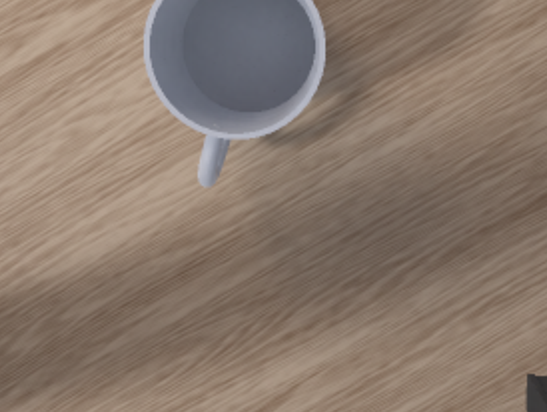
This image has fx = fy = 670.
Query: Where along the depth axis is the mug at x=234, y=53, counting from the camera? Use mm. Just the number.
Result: 426
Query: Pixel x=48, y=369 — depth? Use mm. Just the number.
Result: 489
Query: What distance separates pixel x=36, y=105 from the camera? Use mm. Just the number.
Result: 443
